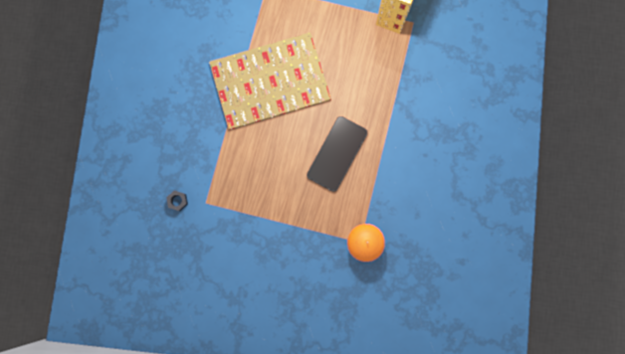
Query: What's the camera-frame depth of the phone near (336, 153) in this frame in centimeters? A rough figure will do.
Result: The depth at the phone near (336, 153) is 127 cm.
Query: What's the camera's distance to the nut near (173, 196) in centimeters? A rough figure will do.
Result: The nut near (173, 196) lies at roughly 126 cm from the camera.
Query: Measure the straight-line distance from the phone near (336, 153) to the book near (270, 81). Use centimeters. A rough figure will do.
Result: distance from the phone near (336, 153) to the book near (270, 81) is roughly 22 cm
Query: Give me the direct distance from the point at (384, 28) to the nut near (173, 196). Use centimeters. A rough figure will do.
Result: The direct distance between the point at (384, 28) and the nut near (173, 196) works out to 59 cm.
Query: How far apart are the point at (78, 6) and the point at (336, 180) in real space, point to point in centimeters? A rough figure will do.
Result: Taking depth into account, the point at (78, 6) and the point at (336, 180) are 124 cm apart.
